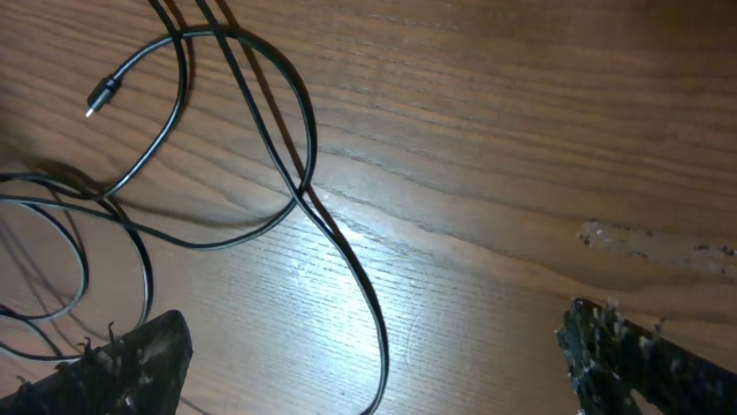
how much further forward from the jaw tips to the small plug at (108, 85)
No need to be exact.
18 centimetres

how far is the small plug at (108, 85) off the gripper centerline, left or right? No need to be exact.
left 17 centimetres

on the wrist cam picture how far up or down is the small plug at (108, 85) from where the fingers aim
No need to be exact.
up 4 centimetres

